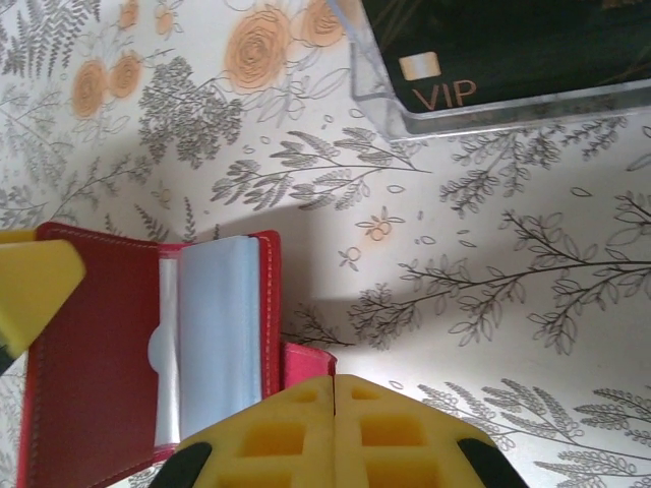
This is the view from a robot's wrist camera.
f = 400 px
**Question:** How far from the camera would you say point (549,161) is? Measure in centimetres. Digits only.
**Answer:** 12.7

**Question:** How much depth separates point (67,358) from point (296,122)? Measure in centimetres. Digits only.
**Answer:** 3.4

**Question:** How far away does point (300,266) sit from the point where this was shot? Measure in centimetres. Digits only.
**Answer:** 17.3

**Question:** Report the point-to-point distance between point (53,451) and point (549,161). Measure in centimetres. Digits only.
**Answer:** 19.7

